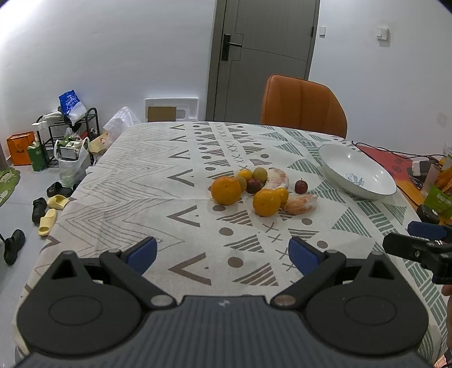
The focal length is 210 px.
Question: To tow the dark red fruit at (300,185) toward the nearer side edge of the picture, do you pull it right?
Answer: yes

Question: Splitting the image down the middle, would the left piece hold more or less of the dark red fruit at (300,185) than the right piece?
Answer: less

